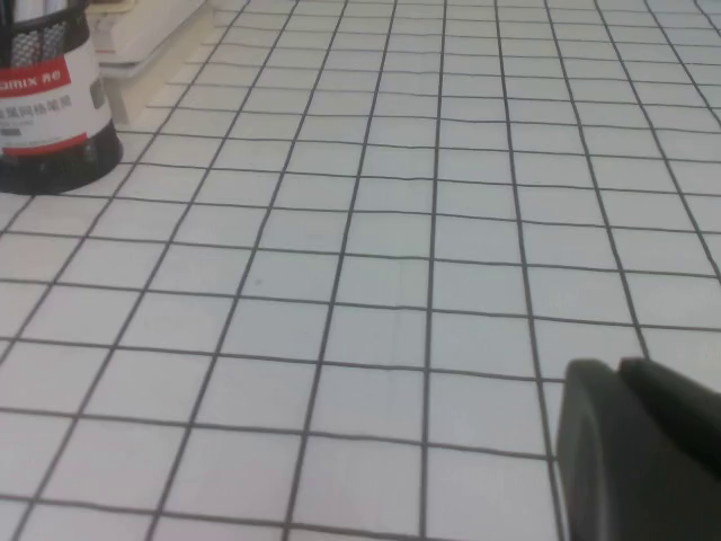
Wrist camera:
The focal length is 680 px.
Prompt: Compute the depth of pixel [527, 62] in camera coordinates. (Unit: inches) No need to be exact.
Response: 22

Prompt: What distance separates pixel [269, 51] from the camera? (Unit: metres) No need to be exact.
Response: 0.59

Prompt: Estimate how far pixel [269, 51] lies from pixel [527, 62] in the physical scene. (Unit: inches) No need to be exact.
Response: 9

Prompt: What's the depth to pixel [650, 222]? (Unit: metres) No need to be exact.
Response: 0.38

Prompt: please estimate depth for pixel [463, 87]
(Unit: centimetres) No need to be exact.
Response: 52

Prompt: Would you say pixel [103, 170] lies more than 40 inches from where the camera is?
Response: no

